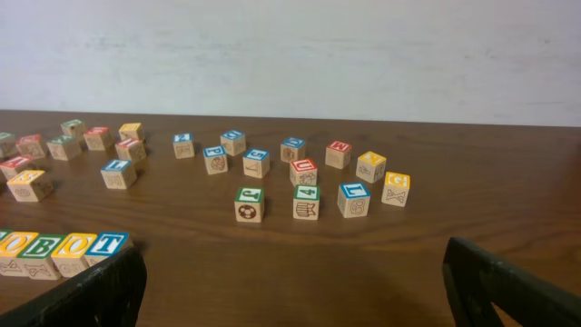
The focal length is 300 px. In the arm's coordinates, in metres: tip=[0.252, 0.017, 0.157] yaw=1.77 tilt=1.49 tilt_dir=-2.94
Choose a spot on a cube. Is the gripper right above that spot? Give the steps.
Cube: pixel (257, 158)
Going straight down, the gripper lands: below the picture
Gap right in the picture ≈ -0.045 m
Gap up in the picture ≈ 0.304 m
Picture right, in the arm's axes = (cos(yaw), sin(yaw)) = (cos(1.77), sin(1.77)) = (-0.198, 0.980)
Picture up, in the arm's axes = (-sin(yaw), cos(yaw)) = (-0.980, -0.198)
Move = gap right · picture right + gap up · picture up = -0.045 · (-0.198, 0.980) + 0.304 · (-0.980, -0.198) = (-0.289, -0.104) m
Target = tip + move = (0.252, 0.017) + (-0.289, -0.104) = (-0.037, -0.087) m
Length of the move = √((-0.289)² + (-0.104)²) = 0.307 m
Lined up (within 0.02 m)? 0.307 ≥ 0.02, so no
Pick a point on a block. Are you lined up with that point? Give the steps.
Block: pixel (354, 196)
Going straight down, the gripper lands: below the picture
Gap right in the picture ≈ 0.077 m
Gap up in the picture ≈ 0.218 m
Picture right, in the arm's axes = (cos(yaw), sin(yaw)) = (cos(1.77), sin(1.77)) = (-0.198, 0.980)
Picture up, in the arm's axes = (-sin(yaw), cos(yaw)) = (-0.980, -0.198)
Move = gap right · picture right + gap up · picture up = 0.077 · (-0.198, 0.980) + 0.218 · (-0.980, -0.198) = (-0.229, 0.032) m
Target = tip + move = (0.252, 0.017) + (-0.229, 0.032) = (0.023, 0.049) m
Length of the move = √((-0.229)² + 0.032²) = 0.231 m
Lined up (within 0.02 m)? 0.231 ≥ 0.02, so no
